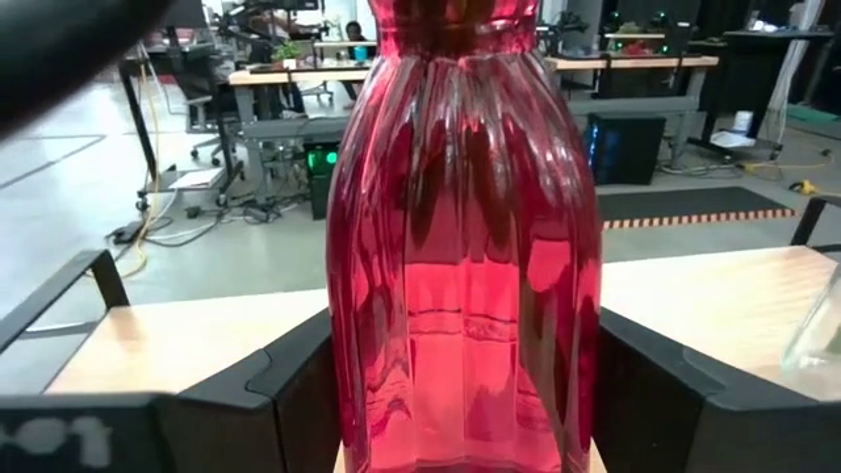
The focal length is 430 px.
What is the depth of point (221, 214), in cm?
273.3
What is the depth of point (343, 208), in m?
0.08
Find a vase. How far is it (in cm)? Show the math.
Location: (465, 227)
Edge pixels: (327, 236), (599, 236)
Size in pixels = 599 - 327 = 272 px
Real size ≈ 5.1 cm
Distance = focal length * real size / size in pixels = 430 * 5.1 / 272 = 8.1 cm
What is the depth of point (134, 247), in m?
2.38
